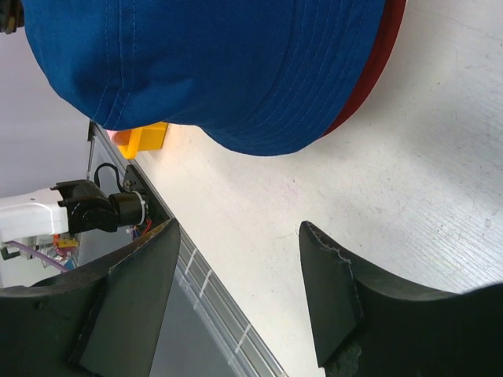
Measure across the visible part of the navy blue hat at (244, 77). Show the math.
True span ≈ 18.2 cm
Endpoints: (47, 77), (358, 77)
Span in the image = 358 - 47 = 311 px
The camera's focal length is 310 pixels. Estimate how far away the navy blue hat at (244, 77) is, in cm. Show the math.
Distance = focal length * true span / span in the image = 310 * 18.2 / 311 = 18.1 cm
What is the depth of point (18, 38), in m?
0.57
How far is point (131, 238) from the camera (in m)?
0.66
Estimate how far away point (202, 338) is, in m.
0.50
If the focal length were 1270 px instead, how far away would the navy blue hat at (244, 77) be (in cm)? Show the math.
Distance = focal length * true span / span in the image = 1270 * 18.2 / 311 = 74.3 cm
